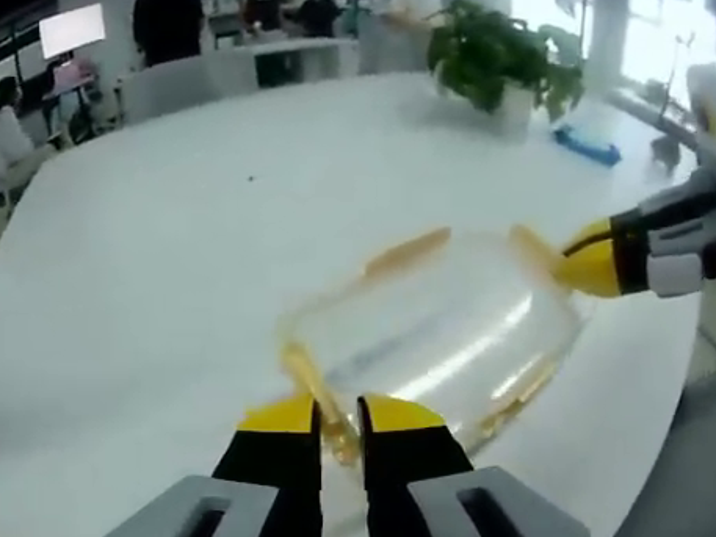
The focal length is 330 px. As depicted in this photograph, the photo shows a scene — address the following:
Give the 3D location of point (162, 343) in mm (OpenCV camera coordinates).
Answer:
(-178, 73, 263)

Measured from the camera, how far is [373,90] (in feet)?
3.144

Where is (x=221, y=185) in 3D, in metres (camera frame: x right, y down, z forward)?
(-0.213, -0.128, 0.479)

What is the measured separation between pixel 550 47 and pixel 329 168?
21.75 inches

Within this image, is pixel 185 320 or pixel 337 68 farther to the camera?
pixel 337 68

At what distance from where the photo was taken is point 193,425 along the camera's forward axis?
0.210 meters

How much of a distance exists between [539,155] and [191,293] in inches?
25.97

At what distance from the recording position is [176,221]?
40.8 centimetres

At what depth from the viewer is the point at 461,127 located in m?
0.679

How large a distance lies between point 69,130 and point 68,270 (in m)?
3.364

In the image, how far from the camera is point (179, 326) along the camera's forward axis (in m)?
0.279

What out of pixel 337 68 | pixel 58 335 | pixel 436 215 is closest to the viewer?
pixel 58 335

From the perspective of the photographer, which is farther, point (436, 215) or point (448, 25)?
point (448, 25)

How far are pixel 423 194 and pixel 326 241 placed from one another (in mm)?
166

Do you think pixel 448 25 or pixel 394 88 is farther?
pixel 394 88

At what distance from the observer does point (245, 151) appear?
0.581 metres

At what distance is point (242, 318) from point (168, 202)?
0.283 metres

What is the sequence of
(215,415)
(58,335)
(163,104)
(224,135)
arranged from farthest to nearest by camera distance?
1. (163,104)
2. (224,135)
3. (58,335)
4. (215,415)

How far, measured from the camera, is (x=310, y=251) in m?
0.362

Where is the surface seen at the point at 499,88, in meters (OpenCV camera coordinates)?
(0.294, -0.357, 0.561)

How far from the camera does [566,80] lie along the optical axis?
54.2 cm

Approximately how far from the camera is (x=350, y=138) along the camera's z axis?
61.5cm

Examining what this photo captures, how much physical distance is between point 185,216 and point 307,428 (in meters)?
0.417
